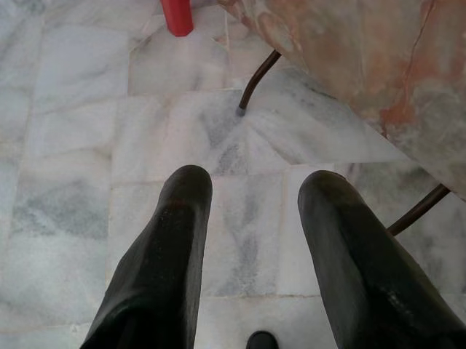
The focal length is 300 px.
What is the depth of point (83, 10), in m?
0.999
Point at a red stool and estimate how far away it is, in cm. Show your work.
Pixel: (177, 10)
Opposite edges: (165, 19), (191, 15)
Span in pixels = sqrt((191 - 165)**2 + (19 - 15)**2) = 26 px
Real span ~ 8.0 cm
Distance from the camera = focal length * real span / span in pixels = 300 * 8.0 / 26 = 92.3 cm
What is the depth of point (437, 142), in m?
0.431
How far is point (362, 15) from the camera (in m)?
0.399
